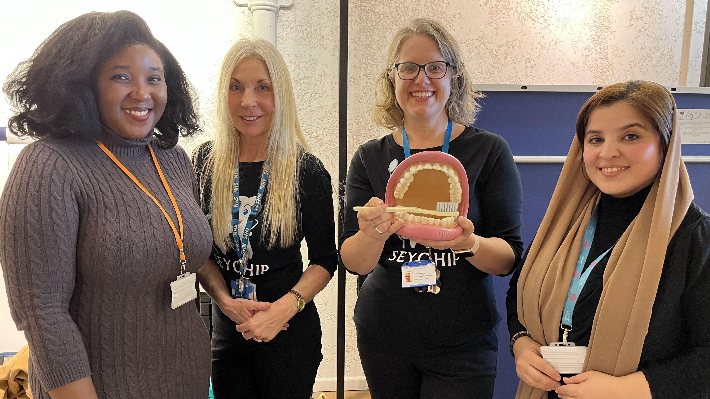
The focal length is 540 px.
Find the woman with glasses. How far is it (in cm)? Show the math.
Pixel: (462, 260)
Opposite edges: (431, 22), (431, 397)
Size in pixels = 397 - 22 = 375 px
Real size ≈ 93.4 cm
Depth = focal length · real size / size in pixels = 540 · 93.4 / 375 = 134.5 cm
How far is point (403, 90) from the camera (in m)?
1.373
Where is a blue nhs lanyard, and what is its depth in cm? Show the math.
Pixel: (579, 275)
Opposite edges: (562, 341), (598, 205)
Size in pixels = √((598 - 562)² + (341 - 205)²) = 141 px
Real size ≈ 30.8 cm
Depth = focal length · real size / size in pixels = 540 · 30.8 / 141 = 118.0 cm
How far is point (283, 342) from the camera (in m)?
1.423
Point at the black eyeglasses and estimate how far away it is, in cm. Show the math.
Pixel: (427, 68)
Opposite edges: (397, 71), (448, 68)
Size in pixels = √((448 - 397)² + (71 - 68)²) = 51 px
Real size ≈ 13.0 cm
Depth = focal length · real size / size in pixels = 540 · 13.0 / 51 = 137.6 cm
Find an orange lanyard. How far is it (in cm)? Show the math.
Pixel: (153, 198)
Opposite edges: (99, 141), (183, 273)
Size in pixels = √((183 - 99)² + (273 - 141)²) = 156 px
Real size ≈ 34.4 cm
Depth = focal length · real size / size in pixels = 540 · 34.4 / 156 = 119.1 cm
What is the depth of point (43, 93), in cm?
106.1
